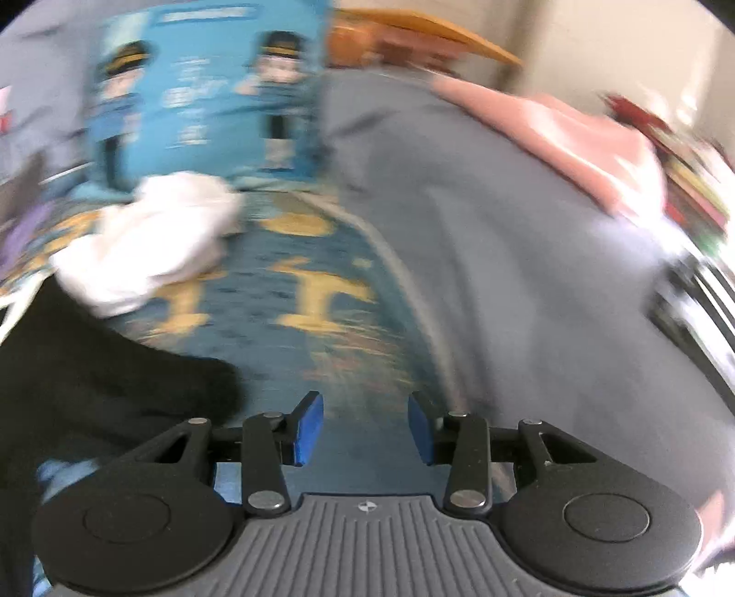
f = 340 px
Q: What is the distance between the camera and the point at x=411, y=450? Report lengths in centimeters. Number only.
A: 23.6
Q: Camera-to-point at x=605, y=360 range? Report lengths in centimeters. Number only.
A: 15.9
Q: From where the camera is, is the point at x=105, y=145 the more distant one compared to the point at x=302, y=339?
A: yes
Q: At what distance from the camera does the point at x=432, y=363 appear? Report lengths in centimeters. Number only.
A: 29.8
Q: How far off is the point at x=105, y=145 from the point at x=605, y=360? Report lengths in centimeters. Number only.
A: 61.8
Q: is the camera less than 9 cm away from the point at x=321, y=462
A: no
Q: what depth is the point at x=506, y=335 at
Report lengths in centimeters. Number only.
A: 21.2
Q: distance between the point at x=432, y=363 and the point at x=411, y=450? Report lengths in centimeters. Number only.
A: 8.8
